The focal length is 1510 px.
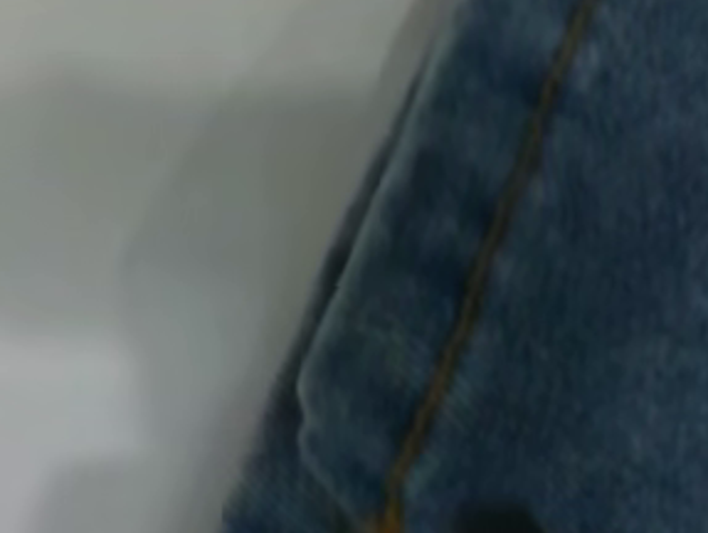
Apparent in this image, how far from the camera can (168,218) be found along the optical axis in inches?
6.76

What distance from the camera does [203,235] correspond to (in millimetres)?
172

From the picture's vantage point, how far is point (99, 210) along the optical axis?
171 millimetres

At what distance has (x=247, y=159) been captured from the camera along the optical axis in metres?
0.173

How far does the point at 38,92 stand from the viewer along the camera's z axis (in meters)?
0.173

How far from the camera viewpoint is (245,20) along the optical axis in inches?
6.90

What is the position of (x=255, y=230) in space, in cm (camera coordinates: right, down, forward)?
(-1.1, -0.4, 17.2)

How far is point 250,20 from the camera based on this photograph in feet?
0.575

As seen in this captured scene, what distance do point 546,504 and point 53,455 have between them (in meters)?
0.054

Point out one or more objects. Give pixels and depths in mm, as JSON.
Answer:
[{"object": "stitched hem", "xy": [437, 228], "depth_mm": 169}]

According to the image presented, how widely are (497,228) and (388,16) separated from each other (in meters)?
0.029

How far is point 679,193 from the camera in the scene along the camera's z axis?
0.170 m

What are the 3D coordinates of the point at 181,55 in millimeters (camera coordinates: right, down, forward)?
(-20, -25, 174)
